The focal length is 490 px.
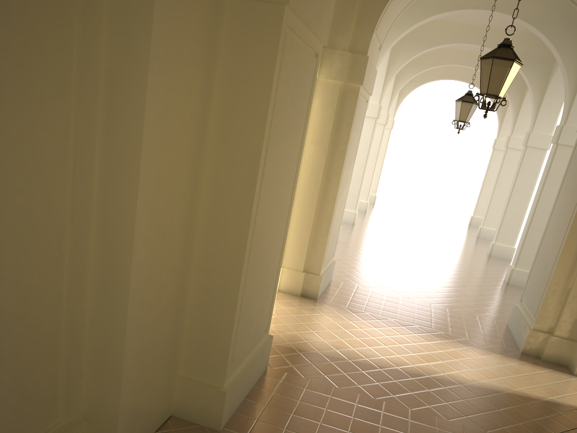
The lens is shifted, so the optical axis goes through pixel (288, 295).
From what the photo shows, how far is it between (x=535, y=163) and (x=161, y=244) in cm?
1506

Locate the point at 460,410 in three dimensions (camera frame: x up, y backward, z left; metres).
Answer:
(-1.37, -5.88, -2.05)

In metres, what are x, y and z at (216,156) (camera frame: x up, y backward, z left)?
(1.12, -3.97, 0.58)

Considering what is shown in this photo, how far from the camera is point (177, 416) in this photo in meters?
4.69

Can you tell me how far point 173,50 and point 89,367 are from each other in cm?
225

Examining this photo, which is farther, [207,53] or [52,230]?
[207,53]

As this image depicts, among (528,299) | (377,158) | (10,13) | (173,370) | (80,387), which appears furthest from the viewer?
(377,158)

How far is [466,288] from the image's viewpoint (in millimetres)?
11549

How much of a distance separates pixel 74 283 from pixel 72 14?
1569 millimetres

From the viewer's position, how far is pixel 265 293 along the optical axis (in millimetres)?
5142

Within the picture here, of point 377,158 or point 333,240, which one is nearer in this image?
point 333,240

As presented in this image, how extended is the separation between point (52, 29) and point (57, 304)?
1587mm

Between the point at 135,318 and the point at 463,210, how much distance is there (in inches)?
1167

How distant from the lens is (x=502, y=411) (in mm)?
6048

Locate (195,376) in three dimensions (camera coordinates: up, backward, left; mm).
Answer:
(-757, -4581, 866)

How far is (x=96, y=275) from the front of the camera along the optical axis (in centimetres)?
338

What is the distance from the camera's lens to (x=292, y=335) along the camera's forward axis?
23.1 ft

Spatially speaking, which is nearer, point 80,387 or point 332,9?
point 80,387

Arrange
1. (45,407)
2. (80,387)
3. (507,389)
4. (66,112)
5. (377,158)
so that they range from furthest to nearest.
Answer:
(377,158) > (507,389) > (80,387) > (45,407) > (66,112)

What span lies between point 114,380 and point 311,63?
3.30 m

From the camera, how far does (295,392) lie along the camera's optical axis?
555cm

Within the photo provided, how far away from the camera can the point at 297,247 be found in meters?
8.58

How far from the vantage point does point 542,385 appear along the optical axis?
7011mm
